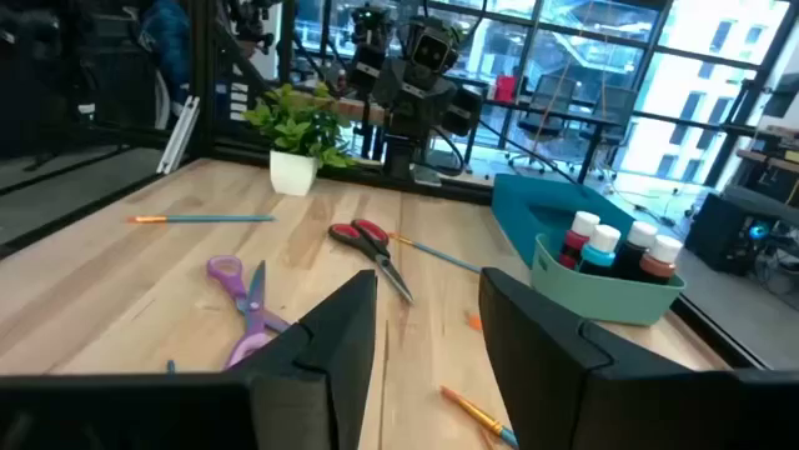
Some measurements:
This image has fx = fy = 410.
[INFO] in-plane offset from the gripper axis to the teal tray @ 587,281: right: 18.8 cm and down: 15.1 cm
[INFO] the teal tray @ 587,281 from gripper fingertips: 37.1 cm
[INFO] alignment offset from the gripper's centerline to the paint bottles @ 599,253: right: 20.7 cm and down: 12.7 cm
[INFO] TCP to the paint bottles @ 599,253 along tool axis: 30.3 cm
